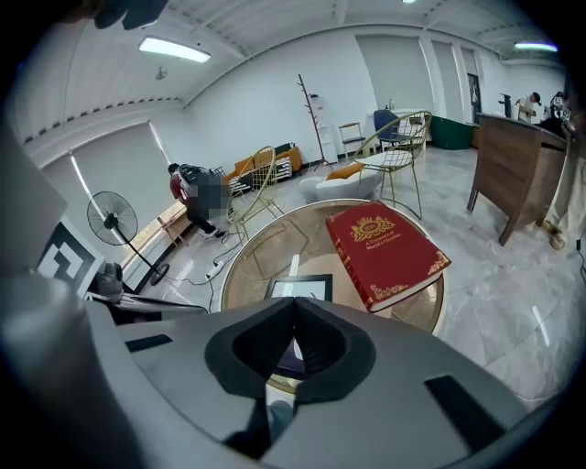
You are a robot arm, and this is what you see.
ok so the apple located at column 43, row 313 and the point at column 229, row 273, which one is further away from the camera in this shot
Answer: No apple visible
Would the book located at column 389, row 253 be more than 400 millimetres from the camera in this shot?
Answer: No
